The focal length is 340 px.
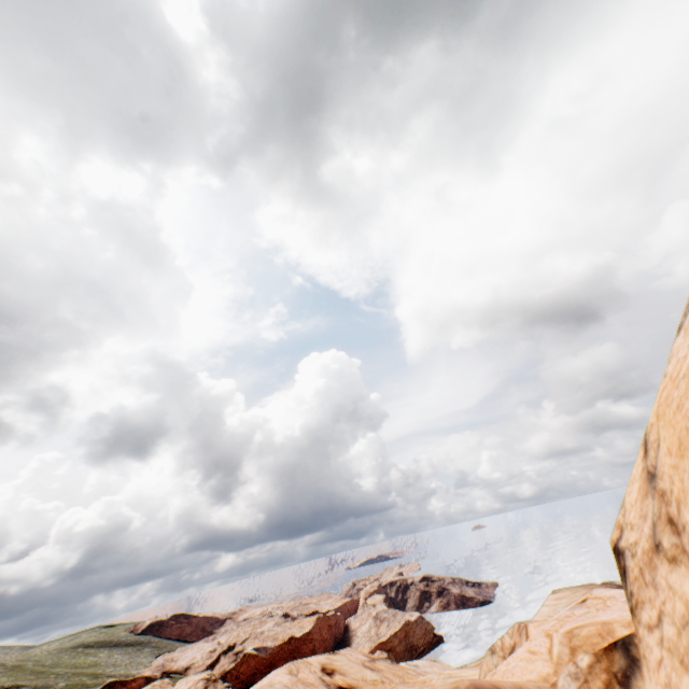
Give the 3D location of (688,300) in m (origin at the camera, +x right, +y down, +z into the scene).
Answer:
(4.89, -0.62, 4.90)

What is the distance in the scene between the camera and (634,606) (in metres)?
4.96

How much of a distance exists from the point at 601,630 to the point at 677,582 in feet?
21.1

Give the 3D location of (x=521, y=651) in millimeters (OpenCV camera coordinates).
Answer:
(4811, 8350, 9359)

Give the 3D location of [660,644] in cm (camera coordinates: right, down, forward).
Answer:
(386, 366, 420)

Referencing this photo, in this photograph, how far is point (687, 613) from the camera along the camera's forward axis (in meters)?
3.80

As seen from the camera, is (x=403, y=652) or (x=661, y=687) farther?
(x=403, y=652)

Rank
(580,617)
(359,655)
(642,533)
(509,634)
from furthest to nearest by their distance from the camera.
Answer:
1. (359,655)
2. (509,634)
3. (580,617)
4. (642,533)

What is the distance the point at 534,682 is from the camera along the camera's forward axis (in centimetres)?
843

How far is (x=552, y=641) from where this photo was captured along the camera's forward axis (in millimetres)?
8953

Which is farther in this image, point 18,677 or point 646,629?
point 18,677

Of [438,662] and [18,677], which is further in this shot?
[18,677]

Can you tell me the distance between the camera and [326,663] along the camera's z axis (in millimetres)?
17516

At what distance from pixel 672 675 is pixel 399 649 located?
96679 millimetres

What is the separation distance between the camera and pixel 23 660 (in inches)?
2822

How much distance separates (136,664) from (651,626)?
110 meters

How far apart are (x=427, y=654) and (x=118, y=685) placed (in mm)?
62838

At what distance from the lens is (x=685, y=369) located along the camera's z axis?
165 inches

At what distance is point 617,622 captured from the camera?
8305mm

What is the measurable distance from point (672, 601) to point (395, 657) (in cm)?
9657

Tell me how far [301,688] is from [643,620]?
53.4 ft

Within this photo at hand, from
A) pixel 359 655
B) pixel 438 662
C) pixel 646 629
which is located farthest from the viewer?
pixel 438 662

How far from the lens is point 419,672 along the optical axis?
19250mm
